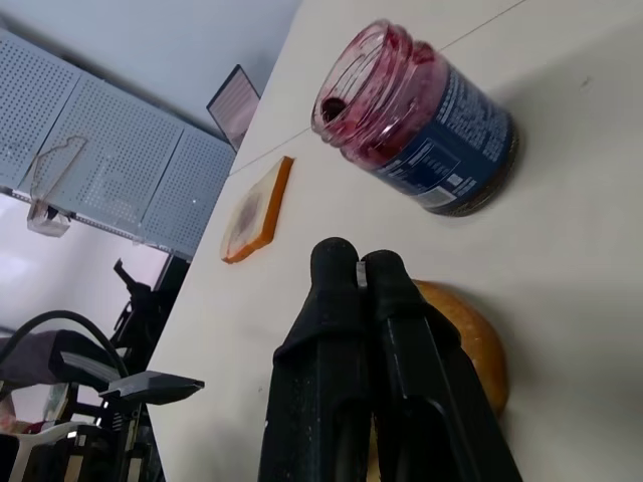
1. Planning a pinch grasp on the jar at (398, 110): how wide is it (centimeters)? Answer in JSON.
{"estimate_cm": 5.1}
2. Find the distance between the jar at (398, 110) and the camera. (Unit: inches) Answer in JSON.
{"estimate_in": 5.7}
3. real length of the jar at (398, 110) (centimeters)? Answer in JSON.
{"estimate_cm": 9.0}
